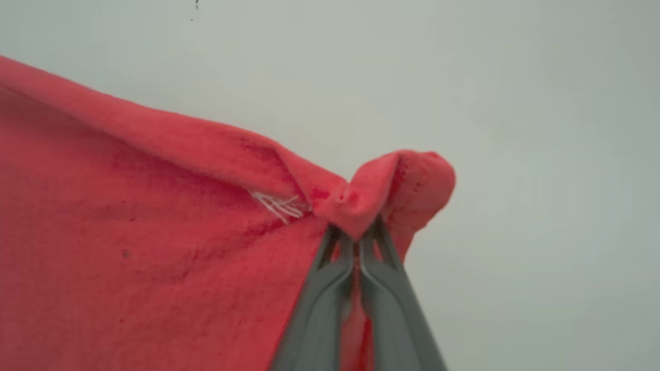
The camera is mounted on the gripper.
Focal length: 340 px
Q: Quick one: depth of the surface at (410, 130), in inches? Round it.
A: 14
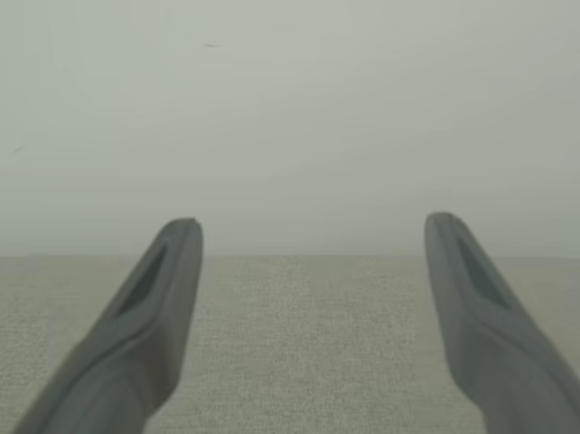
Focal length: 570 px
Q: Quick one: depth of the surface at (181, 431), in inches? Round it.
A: 12
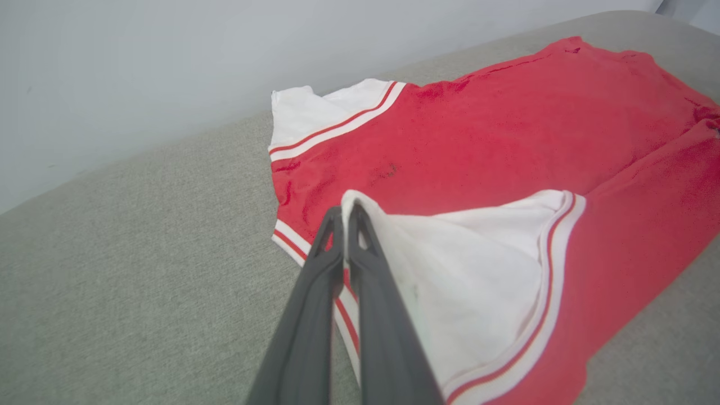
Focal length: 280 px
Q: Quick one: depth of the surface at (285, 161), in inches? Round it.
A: 10
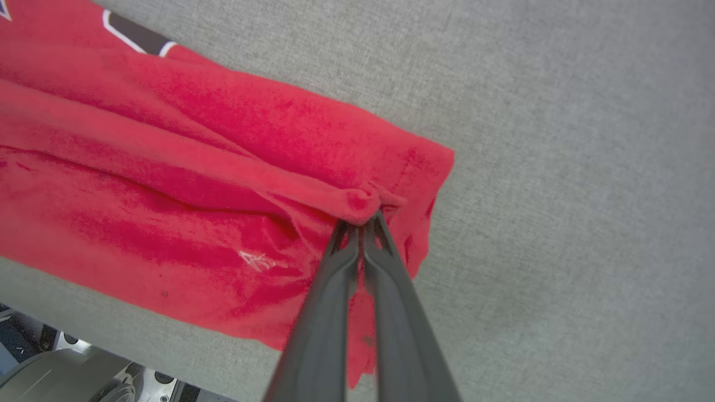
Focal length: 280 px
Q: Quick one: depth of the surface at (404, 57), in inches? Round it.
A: 5
